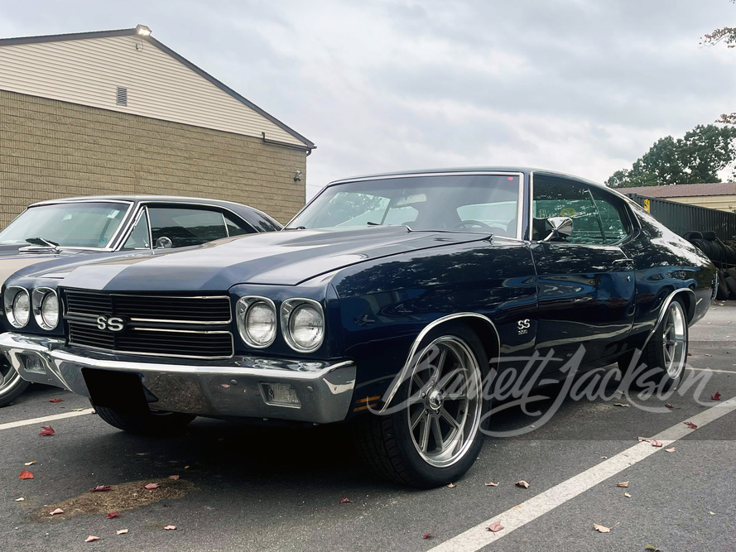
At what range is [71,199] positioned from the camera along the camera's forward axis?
21.0 feet

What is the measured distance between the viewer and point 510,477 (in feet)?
11.8

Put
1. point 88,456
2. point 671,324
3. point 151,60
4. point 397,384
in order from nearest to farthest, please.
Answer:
point 397,384 → point 88,456 → point 671,324 → point 151,60

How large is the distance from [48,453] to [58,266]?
1.04 metres

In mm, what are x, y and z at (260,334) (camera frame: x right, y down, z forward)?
(-431, 235, 2962)

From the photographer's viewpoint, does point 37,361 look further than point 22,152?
No

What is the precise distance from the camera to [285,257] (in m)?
3.29

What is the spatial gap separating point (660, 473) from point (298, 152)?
23.0 meters

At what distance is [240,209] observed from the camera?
23.1 ft

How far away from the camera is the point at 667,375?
5.74m

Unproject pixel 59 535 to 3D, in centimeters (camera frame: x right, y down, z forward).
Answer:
(-121, 102, 289)

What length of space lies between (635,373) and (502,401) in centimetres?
154

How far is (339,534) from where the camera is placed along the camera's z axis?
2.90m

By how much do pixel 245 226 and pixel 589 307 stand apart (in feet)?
11.8

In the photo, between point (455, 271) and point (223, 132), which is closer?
point (455, 271)

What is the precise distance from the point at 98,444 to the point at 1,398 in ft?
4.94

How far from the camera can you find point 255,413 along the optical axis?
9.72 feet

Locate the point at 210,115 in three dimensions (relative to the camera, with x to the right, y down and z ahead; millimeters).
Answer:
(-4909, -5011, 23064)

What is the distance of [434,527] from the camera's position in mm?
2966

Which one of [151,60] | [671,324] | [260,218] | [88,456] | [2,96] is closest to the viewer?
[88,456]

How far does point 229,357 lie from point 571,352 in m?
2.21

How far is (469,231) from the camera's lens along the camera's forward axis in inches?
163

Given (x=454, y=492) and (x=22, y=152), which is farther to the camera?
(x=22, y=152)
